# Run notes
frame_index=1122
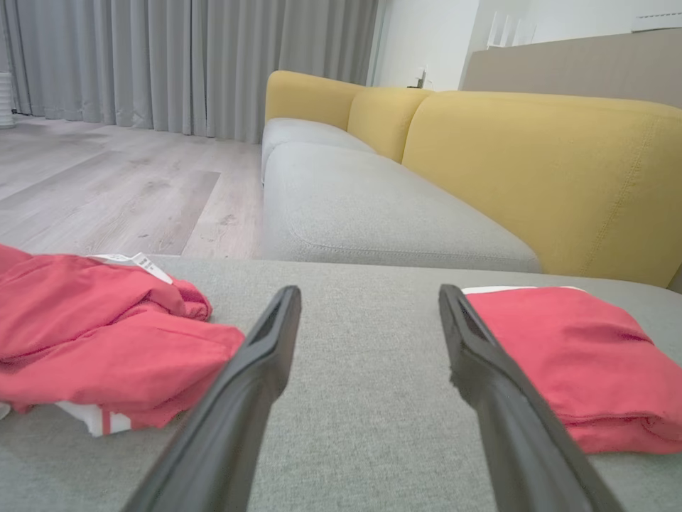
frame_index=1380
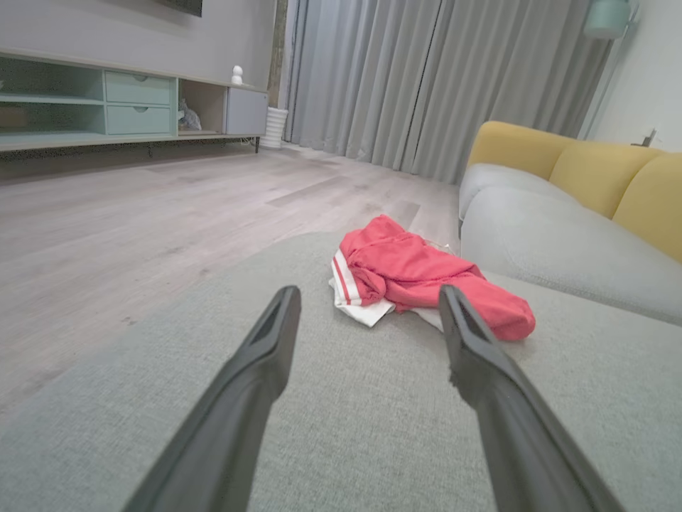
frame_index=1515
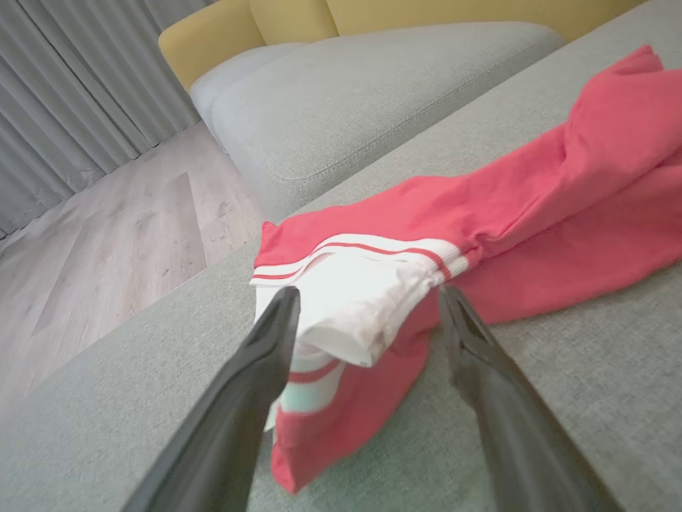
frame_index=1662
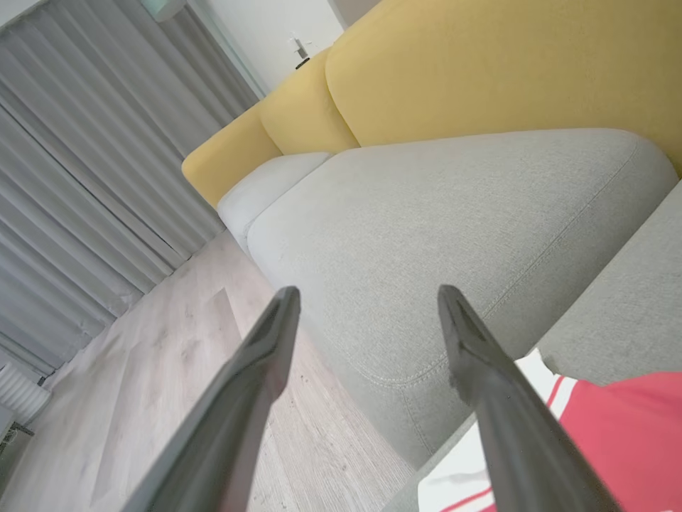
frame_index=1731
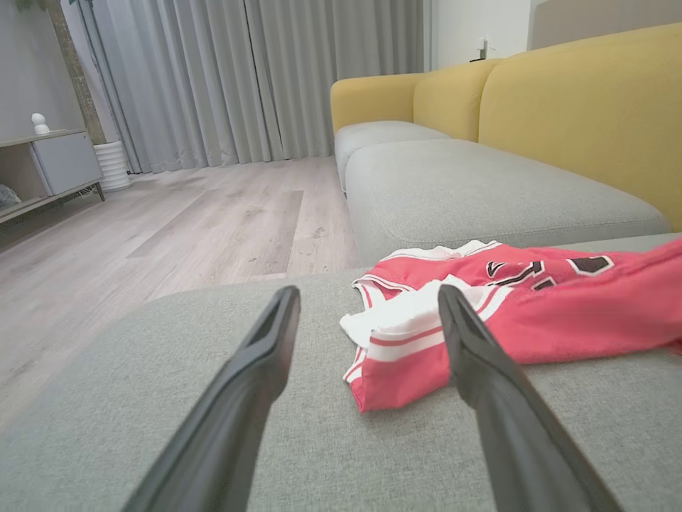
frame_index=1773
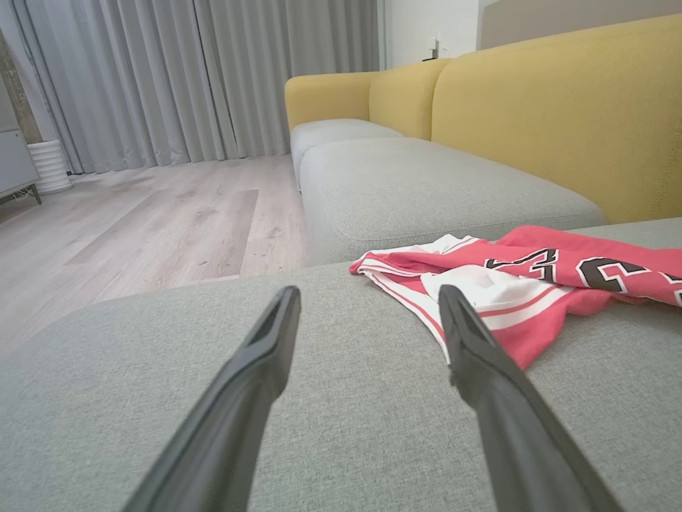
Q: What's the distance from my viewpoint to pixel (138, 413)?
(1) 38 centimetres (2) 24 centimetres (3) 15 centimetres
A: 2
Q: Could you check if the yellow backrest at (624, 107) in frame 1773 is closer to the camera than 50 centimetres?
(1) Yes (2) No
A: 2
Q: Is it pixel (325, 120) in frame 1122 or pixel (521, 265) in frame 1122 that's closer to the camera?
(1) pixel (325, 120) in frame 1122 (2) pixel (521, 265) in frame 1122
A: 2
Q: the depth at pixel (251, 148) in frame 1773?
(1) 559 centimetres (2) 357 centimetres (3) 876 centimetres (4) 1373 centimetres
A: 2
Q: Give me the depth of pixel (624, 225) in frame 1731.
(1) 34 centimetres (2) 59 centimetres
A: 2
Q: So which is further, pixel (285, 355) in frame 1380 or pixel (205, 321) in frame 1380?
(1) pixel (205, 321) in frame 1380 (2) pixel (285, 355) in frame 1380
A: 1
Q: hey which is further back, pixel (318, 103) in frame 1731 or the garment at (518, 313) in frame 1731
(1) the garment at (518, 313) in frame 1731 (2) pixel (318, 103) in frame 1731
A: 2
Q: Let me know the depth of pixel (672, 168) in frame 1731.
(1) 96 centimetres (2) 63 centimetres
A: 2
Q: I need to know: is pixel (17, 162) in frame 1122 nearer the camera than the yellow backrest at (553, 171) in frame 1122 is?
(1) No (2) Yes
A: 1
